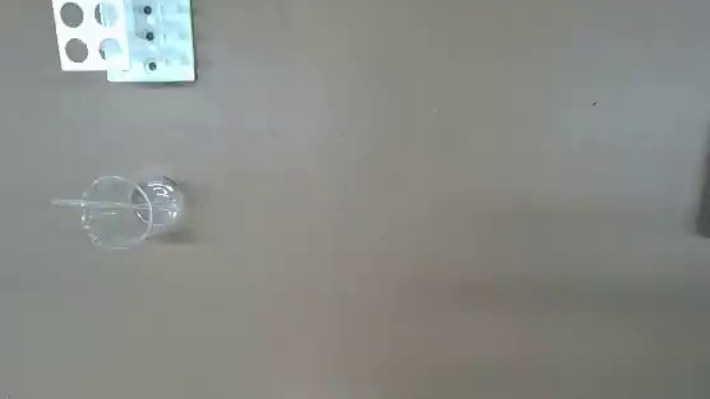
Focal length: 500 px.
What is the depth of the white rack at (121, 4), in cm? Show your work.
True size ≈ 13.9 cm
Edge pixels: (54, 14), (190, 14)
Size in pixels = 190 - 54 = 136 px
Depth = focal length · true size / size in pixels = 500 · 13.9 / 136 = 51.1 cm
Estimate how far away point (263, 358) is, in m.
0.654
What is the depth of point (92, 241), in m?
0.625
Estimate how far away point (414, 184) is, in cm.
60.1
